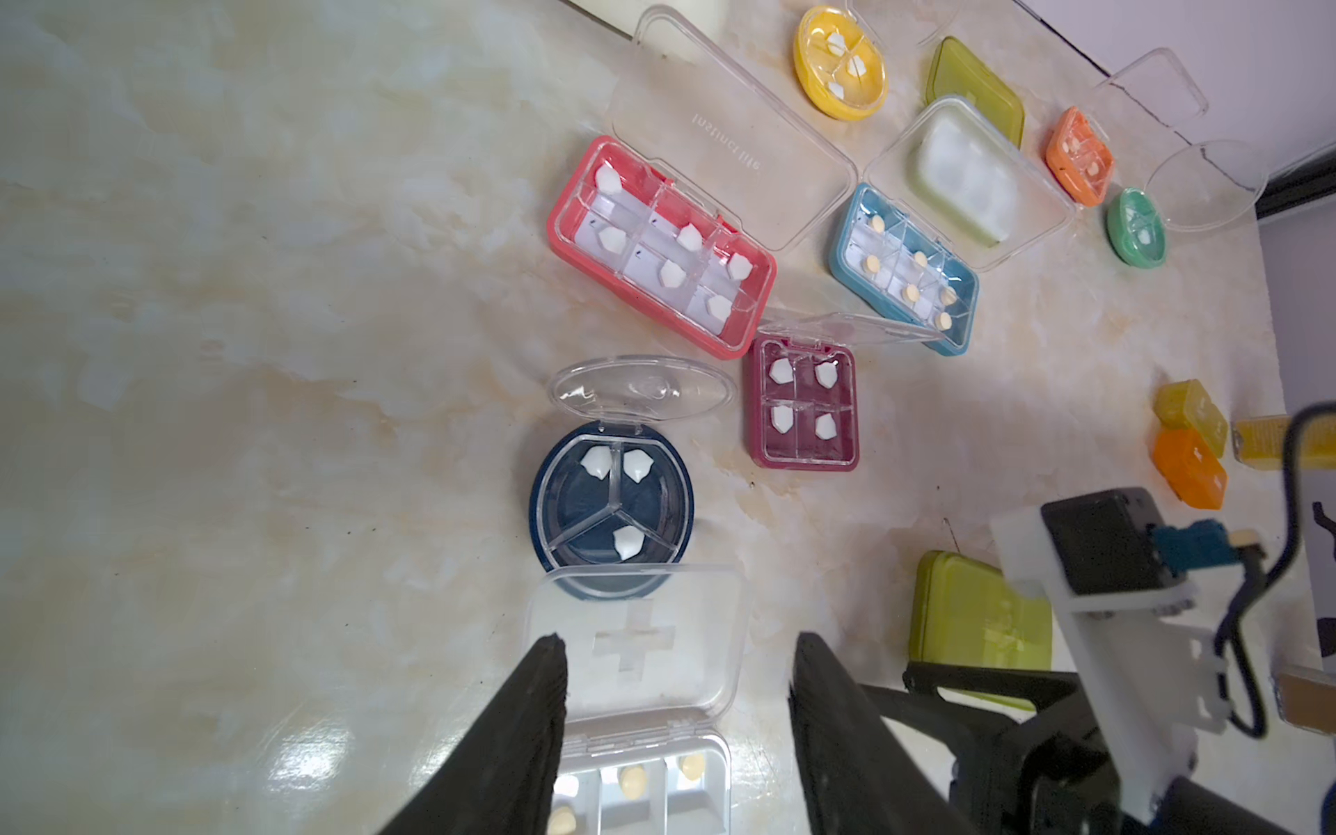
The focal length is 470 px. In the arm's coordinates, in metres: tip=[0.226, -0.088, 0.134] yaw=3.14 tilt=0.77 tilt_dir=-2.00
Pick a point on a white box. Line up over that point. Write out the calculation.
White box: pixel (651, 759)
Spot straight below the gripper: (575, 593)
Offset right in the picture ≈ 0.037 m
Offset up in the picture ≈ -0.066 m
Picture right, in the arm's axes = (cos(yaw), sin(yaw)) = (cos(3.14), sin(3.14)) = (-1.000, 0.002)
Picture up, in the arm's axes = (-sin(yaw), cos(yaw)) = (-0.002, -1.000)
Move = offset right × picture right + offset up × picture up = 0.037 × (-1.000, 0.002) + (-0.066) × (-0.002, -1.000) = (-0.037, 0.066) m
Goal = tip + move = (0.226, -0.088) + (-0.037, 0.066) = (0.189, -0.022) m
Distance to move = √((-0.037)² + 0.066²) = 0.076 m
Lined up to begin with (within 0.02 m)? 0.076 ≥ 0.02, so no
